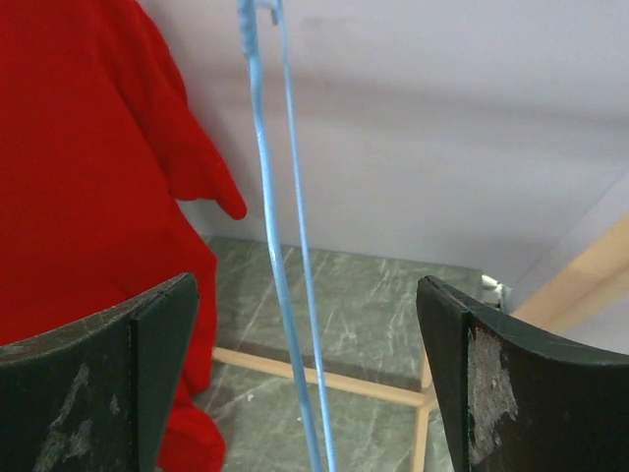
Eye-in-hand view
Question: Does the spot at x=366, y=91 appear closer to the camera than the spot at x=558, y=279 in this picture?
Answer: No.

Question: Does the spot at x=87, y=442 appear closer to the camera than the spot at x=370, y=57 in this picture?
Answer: Yes.

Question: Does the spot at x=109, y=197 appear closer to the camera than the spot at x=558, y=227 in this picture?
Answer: Yes.

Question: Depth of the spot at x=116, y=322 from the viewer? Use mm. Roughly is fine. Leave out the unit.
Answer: 91

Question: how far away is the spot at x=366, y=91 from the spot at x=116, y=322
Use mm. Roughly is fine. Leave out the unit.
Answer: 355

